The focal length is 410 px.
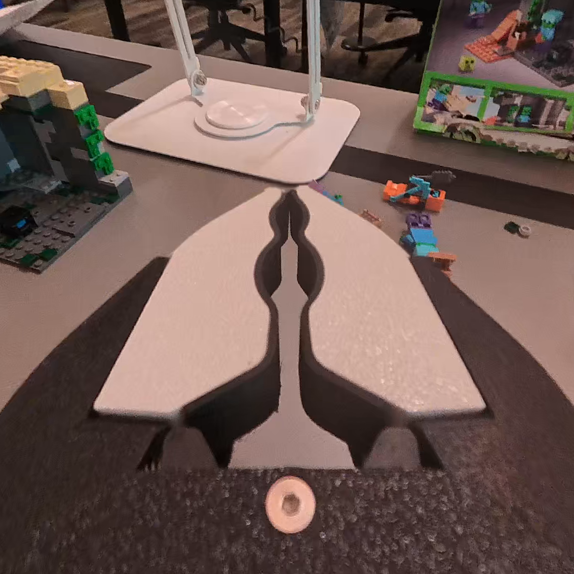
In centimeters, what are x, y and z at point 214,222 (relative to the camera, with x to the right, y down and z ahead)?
(-1.9, -1.9, 10.6)

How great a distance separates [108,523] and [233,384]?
0.02 metres

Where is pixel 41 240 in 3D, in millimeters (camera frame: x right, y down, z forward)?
(-168, -36, 278)

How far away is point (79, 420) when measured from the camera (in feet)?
0.22

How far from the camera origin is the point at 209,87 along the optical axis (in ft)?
1.44

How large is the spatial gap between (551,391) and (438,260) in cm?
18.5

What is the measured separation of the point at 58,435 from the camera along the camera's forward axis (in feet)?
0.21

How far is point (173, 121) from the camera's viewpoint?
1.274ft

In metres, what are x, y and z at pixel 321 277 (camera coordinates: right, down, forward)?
(0.008, -0.004, 0.091)

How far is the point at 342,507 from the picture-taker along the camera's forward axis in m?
0.06

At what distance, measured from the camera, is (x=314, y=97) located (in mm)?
362

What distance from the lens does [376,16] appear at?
2936 millimetres

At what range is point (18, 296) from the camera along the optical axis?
25.3 centimetres

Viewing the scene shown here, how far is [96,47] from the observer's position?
543 mm
